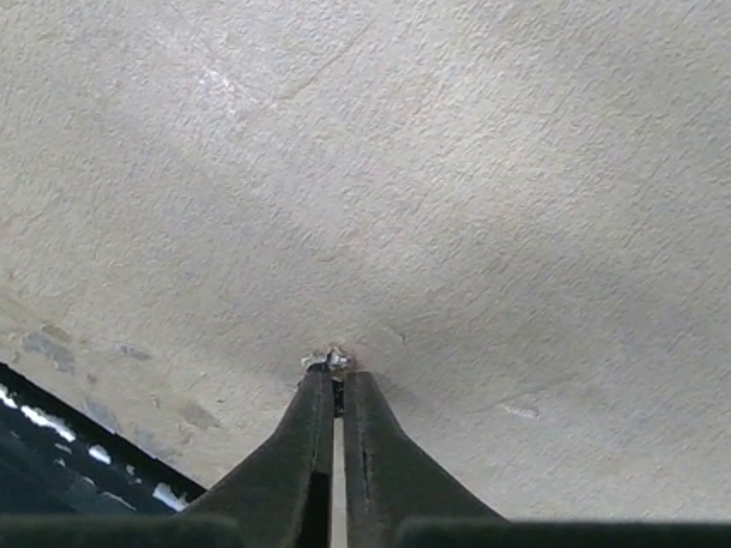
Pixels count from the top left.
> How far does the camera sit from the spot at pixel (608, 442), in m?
0.146 m
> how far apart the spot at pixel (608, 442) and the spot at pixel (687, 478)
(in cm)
1.7 cm
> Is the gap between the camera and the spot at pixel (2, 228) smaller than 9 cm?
no
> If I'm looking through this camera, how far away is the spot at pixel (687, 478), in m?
0.147 m
